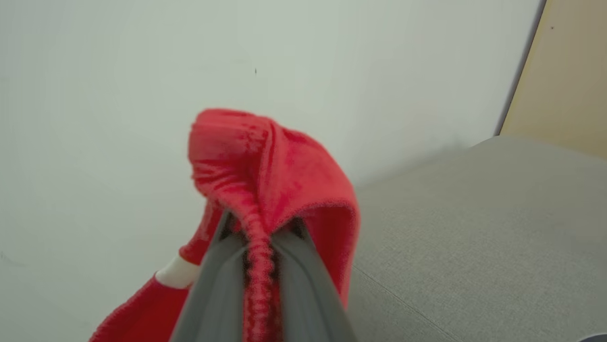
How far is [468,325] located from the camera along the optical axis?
18.65 inches

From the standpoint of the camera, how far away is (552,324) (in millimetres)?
471

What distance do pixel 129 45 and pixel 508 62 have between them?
1479 millimetres

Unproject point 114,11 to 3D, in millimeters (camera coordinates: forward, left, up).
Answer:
(374, 237, 202)

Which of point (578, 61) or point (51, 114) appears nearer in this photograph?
point (51, 114)

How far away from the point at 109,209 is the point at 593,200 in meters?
0.973

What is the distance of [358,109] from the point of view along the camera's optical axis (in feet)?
2.697

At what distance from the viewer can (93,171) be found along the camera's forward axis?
0.425m

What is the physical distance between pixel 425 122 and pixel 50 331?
3.544 feet

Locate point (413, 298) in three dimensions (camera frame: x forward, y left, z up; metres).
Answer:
(0.514, -0.160, -0.188)

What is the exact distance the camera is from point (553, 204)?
2.426 feet

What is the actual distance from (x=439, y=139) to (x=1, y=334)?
126.3cm

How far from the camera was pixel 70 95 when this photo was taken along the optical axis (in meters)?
0.371

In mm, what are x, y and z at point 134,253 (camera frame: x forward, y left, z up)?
(522, 285, -142)

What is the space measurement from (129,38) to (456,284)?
0.580 metres

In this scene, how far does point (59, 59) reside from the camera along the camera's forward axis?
348 mm

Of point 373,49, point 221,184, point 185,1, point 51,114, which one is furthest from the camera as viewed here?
point 373,49

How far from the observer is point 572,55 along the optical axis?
1241 mm

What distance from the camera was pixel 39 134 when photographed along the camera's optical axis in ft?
1.181

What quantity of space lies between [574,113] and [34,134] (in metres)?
1.593

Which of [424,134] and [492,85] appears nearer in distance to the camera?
[424,134]

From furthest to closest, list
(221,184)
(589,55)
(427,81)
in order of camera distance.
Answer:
(589,55) → (427,81) → (221,184)

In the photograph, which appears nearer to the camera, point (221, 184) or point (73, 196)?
point (221, 184)
